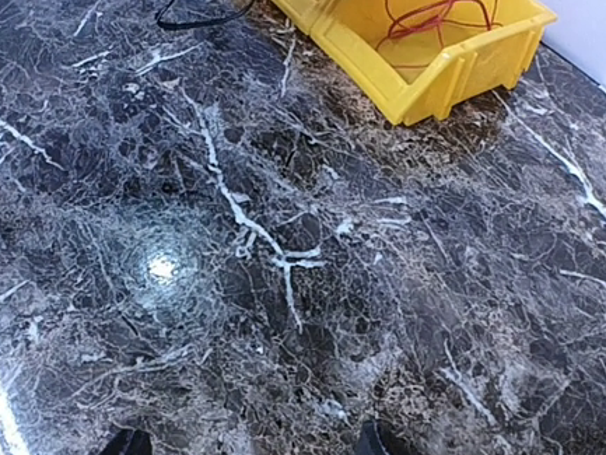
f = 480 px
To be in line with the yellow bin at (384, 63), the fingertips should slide 9.4cm right.
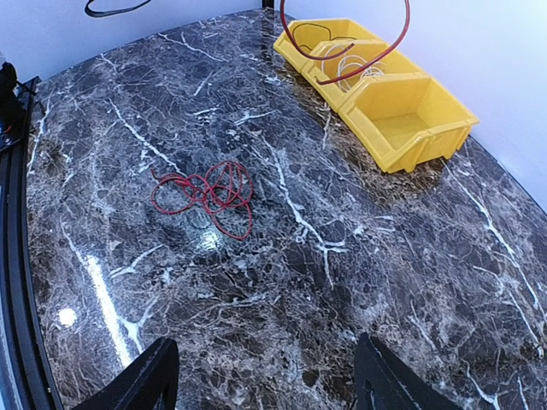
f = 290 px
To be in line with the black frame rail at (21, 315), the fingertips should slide 29.0cm left.
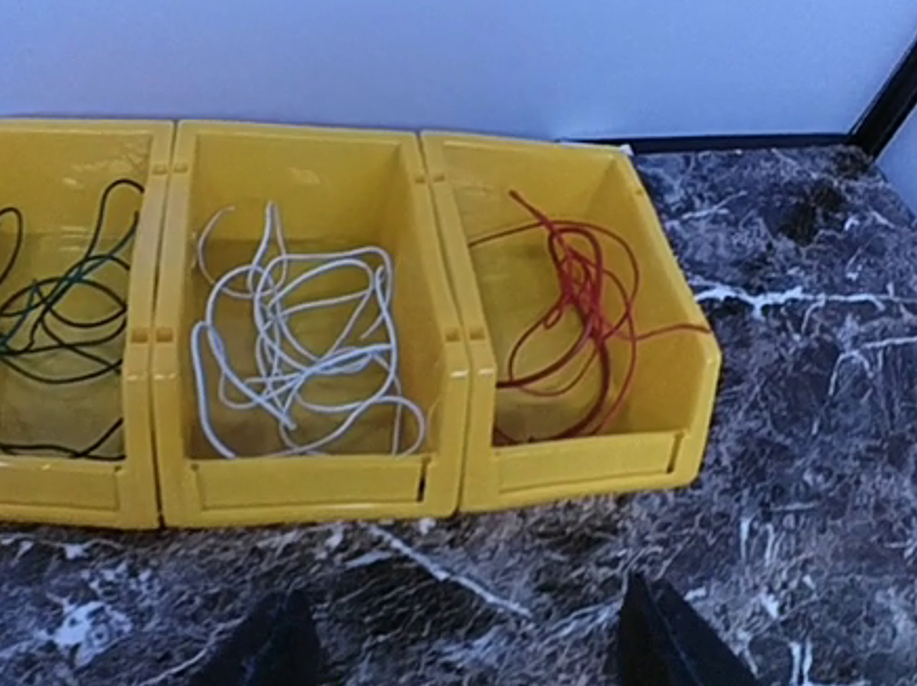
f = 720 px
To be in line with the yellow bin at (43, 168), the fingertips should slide 20.6cm left.
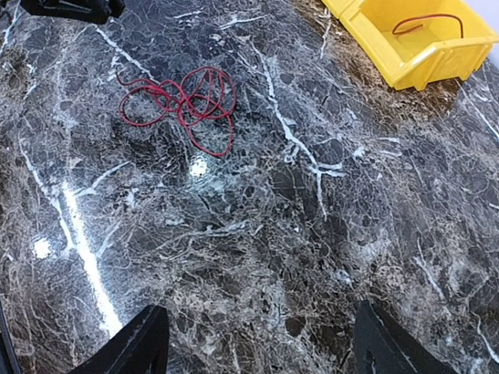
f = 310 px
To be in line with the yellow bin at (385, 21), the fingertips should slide 16.4cm right.
